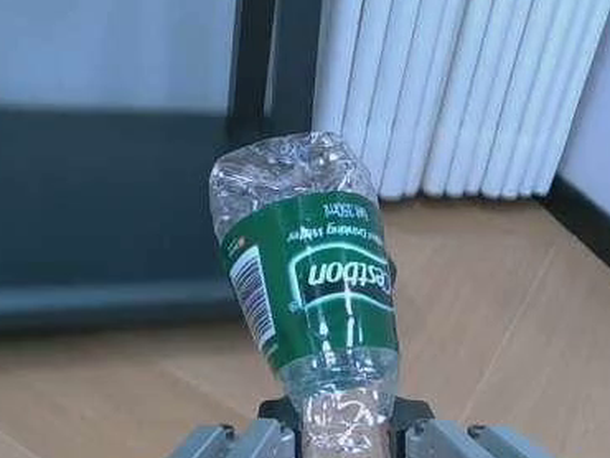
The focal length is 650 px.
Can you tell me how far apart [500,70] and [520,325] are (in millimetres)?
341

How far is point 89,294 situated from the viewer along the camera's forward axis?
53.5cm

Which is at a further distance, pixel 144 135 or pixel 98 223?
pixel 144 135

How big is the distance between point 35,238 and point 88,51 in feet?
1.145

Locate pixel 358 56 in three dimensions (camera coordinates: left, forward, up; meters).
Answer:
(-0.064, 0.795, 0.208)

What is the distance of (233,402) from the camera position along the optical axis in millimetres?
563

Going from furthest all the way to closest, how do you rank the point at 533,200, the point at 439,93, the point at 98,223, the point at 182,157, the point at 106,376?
the point at 533,200 > the point at 439,93 > the point at 182,157 > the point at 98,223 > the point at 106,376

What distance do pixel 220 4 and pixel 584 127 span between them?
53.5 centimetres

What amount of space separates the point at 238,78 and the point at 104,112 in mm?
181

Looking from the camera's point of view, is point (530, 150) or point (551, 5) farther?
point (530, 150)

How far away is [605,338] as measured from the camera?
731mm

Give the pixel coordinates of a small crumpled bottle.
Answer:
(310, 280)

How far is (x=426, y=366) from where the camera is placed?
2.099 ft

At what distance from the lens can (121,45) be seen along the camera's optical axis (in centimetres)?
84.7

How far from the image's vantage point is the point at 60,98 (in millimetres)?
855

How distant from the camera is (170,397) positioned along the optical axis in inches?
21.91

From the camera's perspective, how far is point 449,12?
799 millimetres

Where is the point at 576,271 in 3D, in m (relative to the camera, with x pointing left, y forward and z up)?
(-0.360, 0.854, -0.056)
